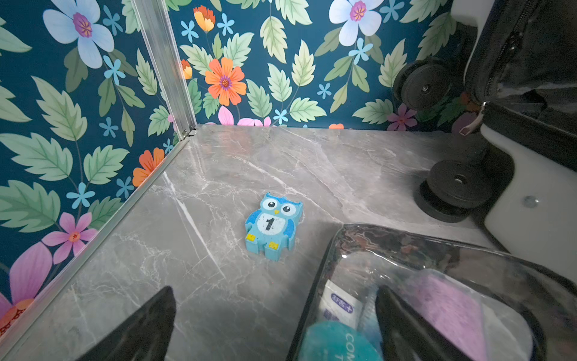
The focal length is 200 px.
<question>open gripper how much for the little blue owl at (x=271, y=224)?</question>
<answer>5.7 cm</answer>
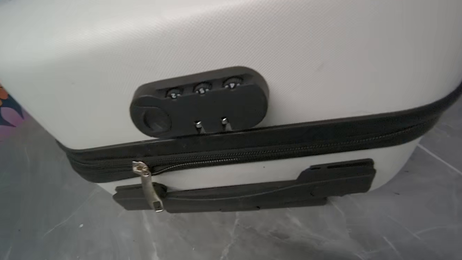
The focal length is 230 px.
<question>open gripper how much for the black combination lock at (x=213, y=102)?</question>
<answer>3.2 cm</answer>
